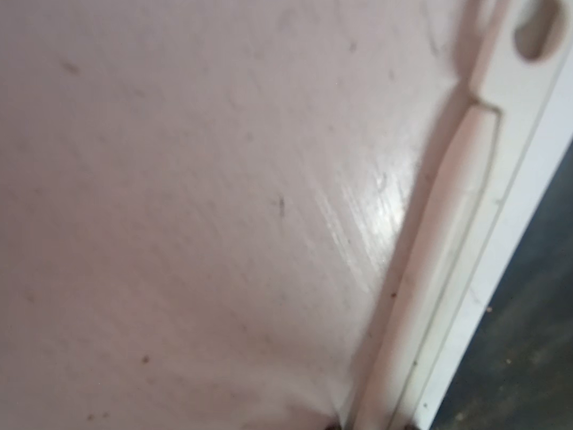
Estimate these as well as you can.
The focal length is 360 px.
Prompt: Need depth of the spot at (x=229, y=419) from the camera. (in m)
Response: approx. 0.087 m

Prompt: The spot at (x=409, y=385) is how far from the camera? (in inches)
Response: approx. 3.2 in

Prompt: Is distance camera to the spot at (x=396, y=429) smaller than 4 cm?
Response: no

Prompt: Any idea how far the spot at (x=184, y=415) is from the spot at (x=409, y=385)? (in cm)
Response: approx. 5.2 cm

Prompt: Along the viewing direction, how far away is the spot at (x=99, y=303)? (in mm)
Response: approx. 71 mm

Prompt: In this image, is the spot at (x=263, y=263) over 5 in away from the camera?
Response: no

